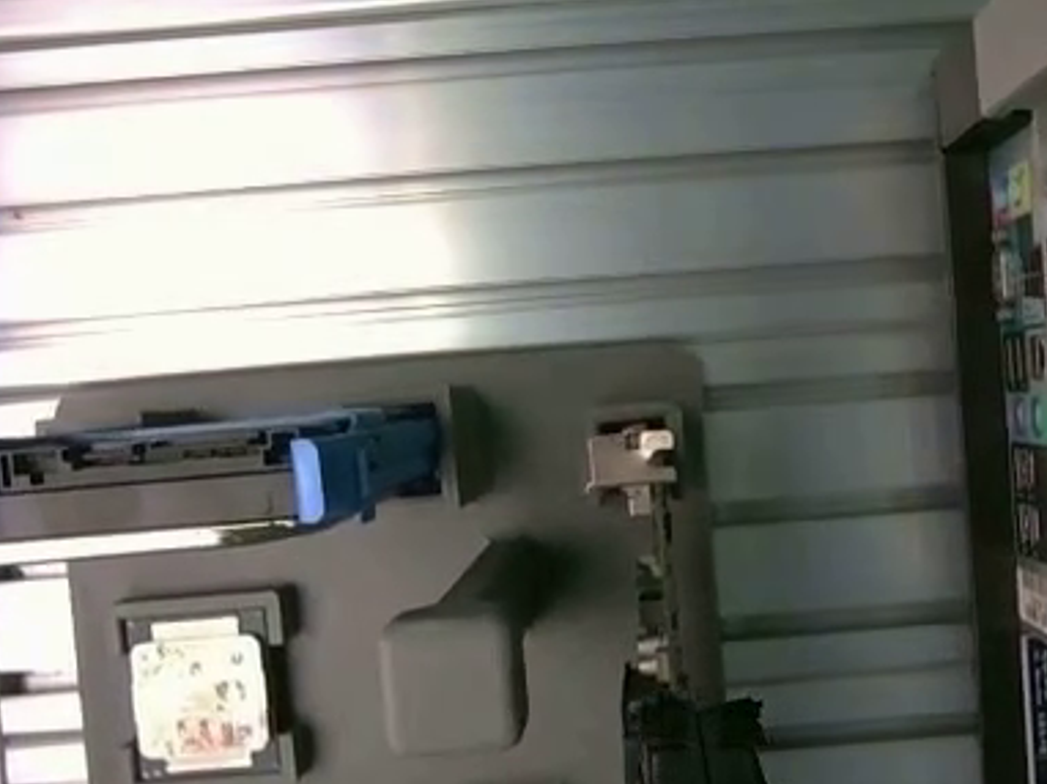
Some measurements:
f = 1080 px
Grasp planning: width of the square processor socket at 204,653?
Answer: 1.9 inches
